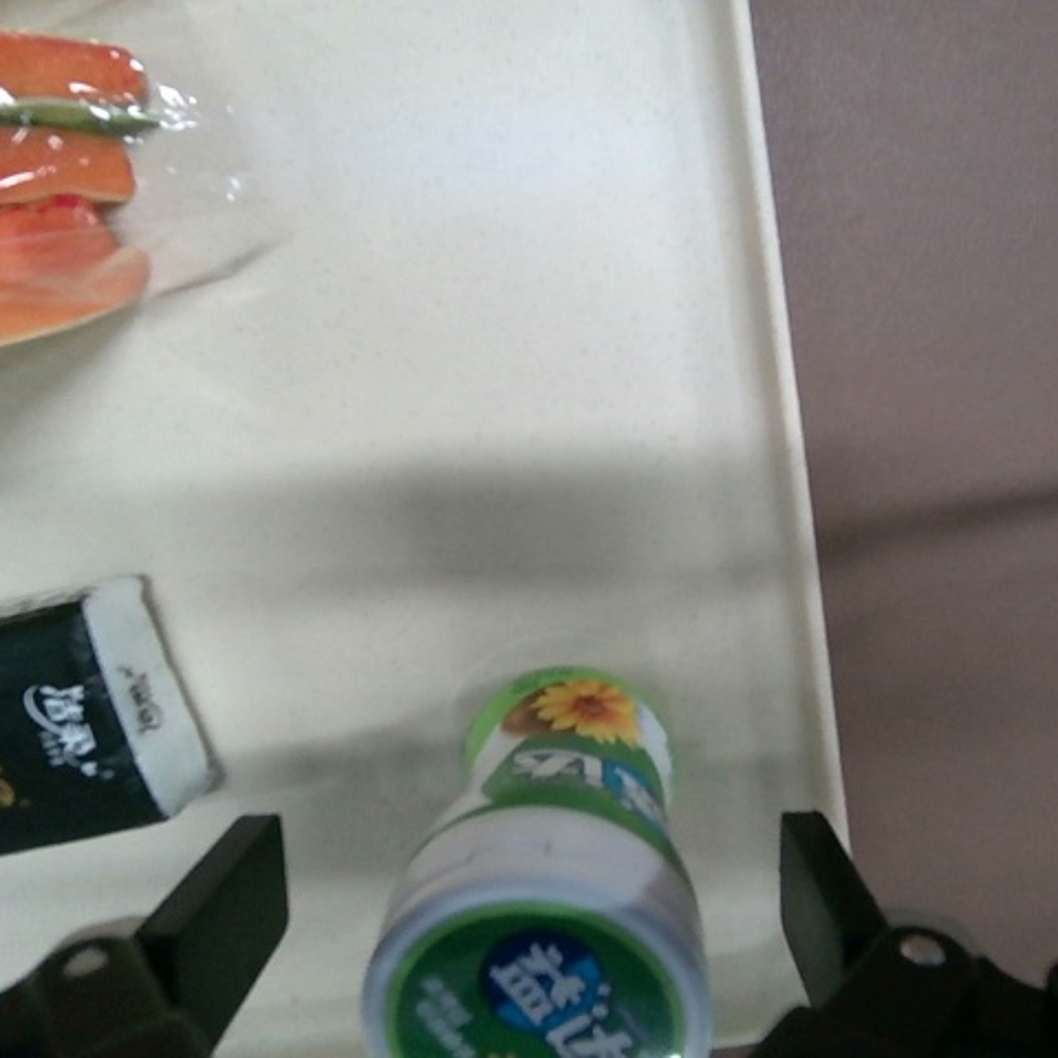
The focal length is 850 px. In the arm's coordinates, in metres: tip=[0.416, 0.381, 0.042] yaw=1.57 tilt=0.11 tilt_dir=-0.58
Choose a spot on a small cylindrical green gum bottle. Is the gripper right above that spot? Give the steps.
Small cylindrical green gum bottle: at (543, 931)
Going straight down, the gripper lands at: (540, 822)
Offset right in the picture ~ 0.005 m
Offset up in the picture ~ 0.003 m
Picture right, in the arm's axes = (cos(yaw), sin(yaw)) = (cos(1.57), sin(1.57)) = (0.001, 1.000)
Picture up, in the arm's axes = (-sin(yaw), cos(yaw)) = (-1.000, 0.001)
Move = offset right * picture right + offset up * picture up = 0.005 * (0.001, 1.000) + 0.003 * (-1.000, 0.001) = (-0.003, 0.005) m
Target = tip + move = (0.416, 0.381) + (-0.003, 0.005) = (0.413, 0.386) m
Distance to move = sqrt((-0.003)**2 + 0.005**2) = 0.006 m
Lined up (within 0.02 m)? 0.006 < 0.02, so yes
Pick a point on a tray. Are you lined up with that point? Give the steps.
Tray: at (468, 439)
Going straight down, the gripper lands at: (540, 822)
Offset right in the picture ~ -0.020 m
Offset up in the picture ~ 0.064 m
Picture right, in the arm's axes = (cos(yaw), sin(yaw)) = (cos(1.57), sin(1.57)) = (0.001, 1.000)
Picture up, in the arm's axes = (-sin(yaw), cos(yaw)) = (-1.000, 0.001)
Move = offset right * picture right + offset up * picture up = -0.020 * (0.001, 1.000) + 0.064 * (-1.000, 0.001) = (-0.064, -0.020) m
Target = tip + move = (0.416, 0.381) + (-0.064, -0.020) = (0.352, 0.361) m
Distance to move = sqrt((-0.064)**2 + (-0.020)**2) = 0.067 m
Lined up (within 0.02 m)? 0.067 >= 0.02, so no
